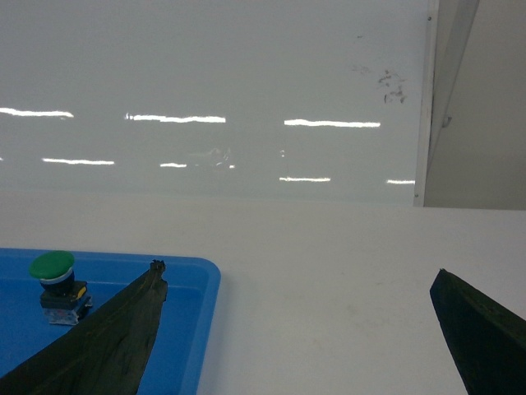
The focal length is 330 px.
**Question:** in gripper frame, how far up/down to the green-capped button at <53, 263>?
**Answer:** down by 13.9 cm

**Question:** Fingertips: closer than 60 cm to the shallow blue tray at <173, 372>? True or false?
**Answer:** true

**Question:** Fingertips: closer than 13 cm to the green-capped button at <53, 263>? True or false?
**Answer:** false

